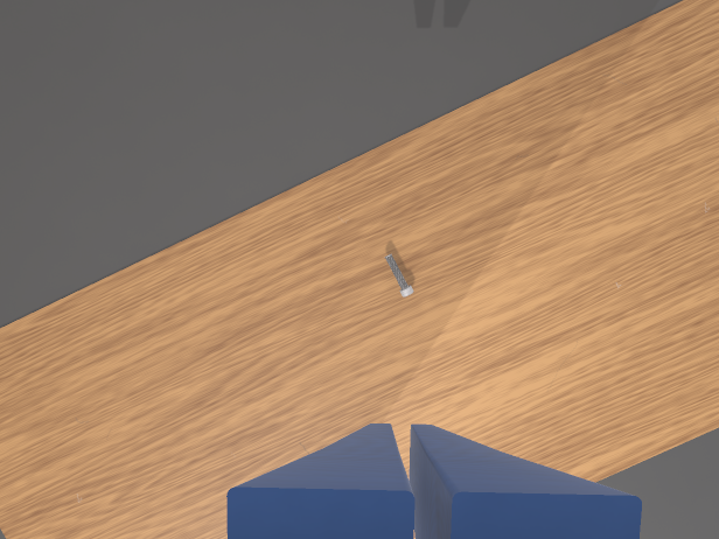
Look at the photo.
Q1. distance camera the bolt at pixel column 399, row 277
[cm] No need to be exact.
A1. approximately 21 centimeters

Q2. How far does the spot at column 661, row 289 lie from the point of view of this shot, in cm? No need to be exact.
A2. approximately 21 centimeters

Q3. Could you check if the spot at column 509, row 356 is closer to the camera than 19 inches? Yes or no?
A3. yes

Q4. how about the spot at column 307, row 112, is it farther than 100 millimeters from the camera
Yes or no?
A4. yes

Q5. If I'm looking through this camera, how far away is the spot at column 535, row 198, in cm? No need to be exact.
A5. approximately 21 centimeters

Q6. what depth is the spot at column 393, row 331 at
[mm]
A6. approximately 214 millimeters

